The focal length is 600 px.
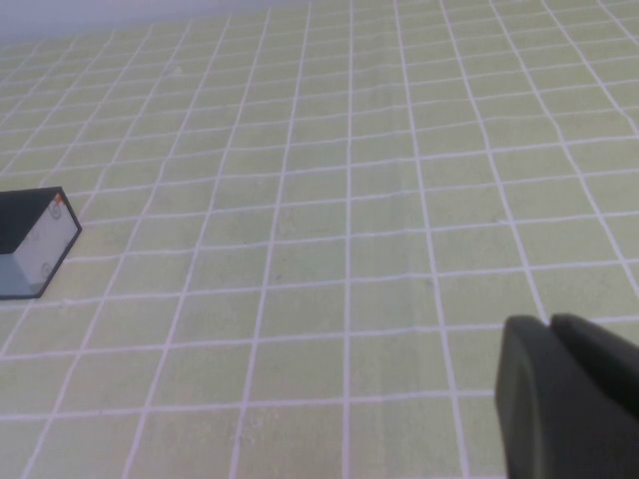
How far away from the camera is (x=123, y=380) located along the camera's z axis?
312mm

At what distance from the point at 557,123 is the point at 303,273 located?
223 millimetres

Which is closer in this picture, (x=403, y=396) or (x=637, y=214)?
(x=403, y=396)

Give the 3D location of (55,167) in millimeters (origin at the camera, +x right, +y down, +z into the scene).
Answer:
(-213, -70, 497)

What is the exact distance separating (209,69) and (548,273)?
1.354ft

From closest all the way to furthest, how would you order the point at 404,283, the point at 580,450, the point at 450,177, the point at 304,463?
the point at 580,450, the point at 304,463, the point at 404,283, the point at 450,177

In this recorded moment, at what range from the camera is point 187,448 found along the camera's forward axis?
0.275 metres

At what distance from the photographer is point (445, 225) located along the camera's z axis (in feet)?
1.206

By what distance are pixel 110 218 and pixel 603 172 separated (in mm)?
330

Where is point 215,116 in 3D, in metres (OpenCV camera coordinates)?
(-0.088, -0.118, 0.525)

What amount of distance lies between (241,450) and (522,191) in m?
0.233

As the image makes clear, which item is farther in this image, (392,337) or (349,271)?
(349,271)

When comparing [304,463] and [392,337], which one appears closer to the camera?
[304,463]

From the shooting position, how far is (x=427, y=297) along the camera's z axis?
1.059 ft

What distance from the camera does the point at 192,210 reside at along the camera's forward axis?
0.421 meters

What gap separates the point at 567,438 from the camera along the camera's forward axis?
0.243 ft

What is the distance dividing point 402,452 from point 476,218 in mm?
165

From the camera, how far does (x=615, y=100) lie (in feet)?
1.463

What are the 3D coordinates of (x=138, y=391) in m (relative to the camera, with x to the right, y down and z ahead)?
(-0.090, 0.070, 0.304)

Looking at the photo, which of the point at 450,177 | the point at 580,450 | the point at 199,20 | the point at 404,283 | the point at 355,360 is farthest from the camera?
the point at 199,20

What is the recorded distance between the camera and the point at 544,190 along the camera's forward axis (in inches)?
14.89

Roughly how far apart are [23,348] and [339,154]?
0.803 feet

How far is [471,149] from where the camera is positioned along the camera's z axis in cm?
42.5
